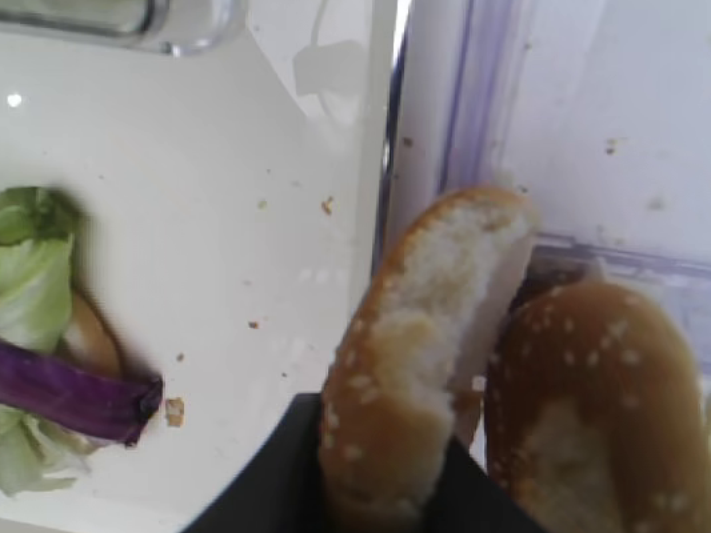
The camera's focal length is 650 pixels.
(1) How much larger is the depth of the spot at pixel (188, 508) than that of the spot at pixel (54, 224)? Round it. Say it as you would aloud.
Solution: Seven centimetres
(2) What depth does the camera see the spot at pixel (132, 495) at? Round it. Say it as you would aloud.
Solution: Twenty-six centimetres
(3) What depth does the camera see the spot at pixel (368, 164) at? Round it. Say it as you would aloud.
Solution: Eighteen centimetres
(4) Camera-to-spot at pixel (123, 111) range? Round it. Say it as you would aloud.
Solution: Eighteen centimetres
(5) Report the depth value at the spot at pixel (156, 201). Round it. Say it as you would aloud.
Solution: Nineteen centimetres
(6) Estimate how far from the lens the spot at pixel (114, 176) is. Round it. Say it as you would aloud.
Solution: Nineteen centimetres
